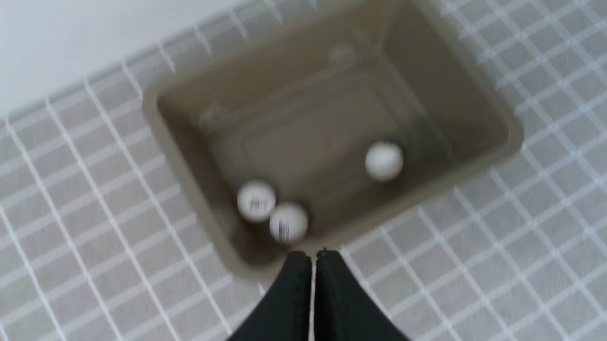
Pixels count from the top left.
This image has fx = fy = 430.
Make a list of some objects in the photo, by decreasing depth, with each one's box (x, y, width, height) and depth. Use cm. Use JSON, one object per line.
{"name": "brown plastic bin", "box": [144, 0, 379, 278], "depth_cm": 48.7}
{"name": "white ball", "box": [365, 141, 39, 41], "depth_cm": 46.0}
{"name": "white ball", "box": [237, 180, 39, 43], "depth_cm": 44.5}
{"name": "white ball", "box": [269, 202, 40, 42], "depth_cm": 43.3}

